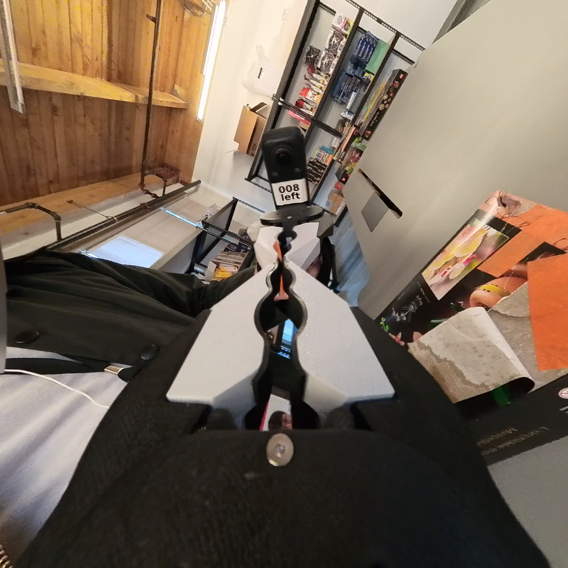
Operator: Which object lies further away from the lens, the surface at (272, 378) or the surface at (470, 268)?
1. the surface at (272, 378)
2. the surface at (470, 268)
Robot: 1
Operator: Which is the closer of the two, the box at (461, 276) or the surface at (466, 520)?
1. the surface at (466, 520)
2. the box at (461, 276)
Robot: 1
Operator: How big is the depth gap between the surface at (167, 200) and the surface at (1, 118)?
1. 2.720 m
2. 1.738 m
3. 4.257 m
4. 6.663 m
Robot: 2
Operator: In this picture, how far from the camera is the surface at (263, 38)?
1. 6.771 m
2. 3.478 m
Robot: 2
